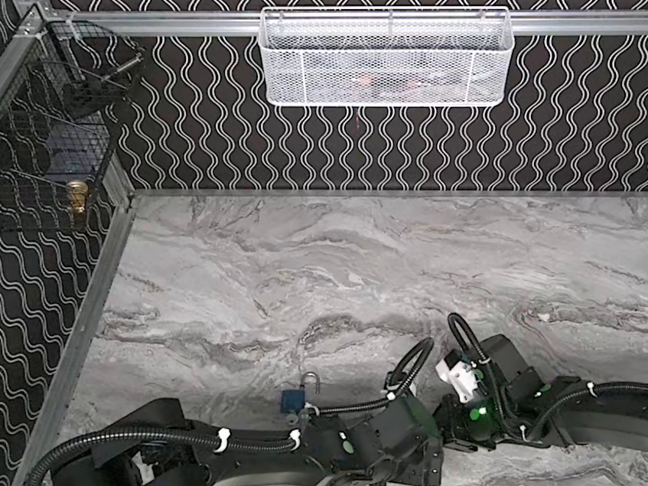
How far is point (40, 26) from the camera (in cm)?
91.4
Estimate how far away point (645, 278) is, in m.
1.09
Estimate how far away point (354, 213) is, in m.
1.19
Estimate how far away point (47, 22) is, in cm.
91.8
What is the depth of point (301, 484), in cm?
57.7
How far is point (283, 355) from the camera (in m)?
0.98
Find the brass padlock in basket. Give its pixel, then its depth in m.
(77, 189), 0.826 m
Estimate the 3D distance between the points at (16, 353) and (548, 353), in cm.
87.3
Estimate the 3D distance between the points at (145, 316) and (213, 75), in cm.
45.9
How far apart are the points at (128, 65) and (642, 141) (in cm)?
97.9
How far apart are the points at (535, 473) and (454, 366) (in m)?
0.20
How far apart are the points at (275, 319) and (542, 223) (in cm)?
57.3
